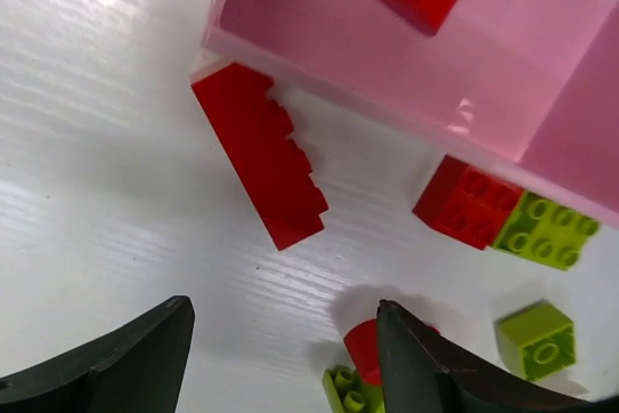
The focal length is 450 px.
For it to be horizontally centred in the picture, the pink bin @ (422, 78) would have to travel to the left.
Horizontally in the image, the pink bin @ (422, 78) is, relative to the long red brick @ (262, 152), to the right.
the on-screen vertical direction for getting the long red brick @ (262, 152) to the pink bin @ (422, 78) is up
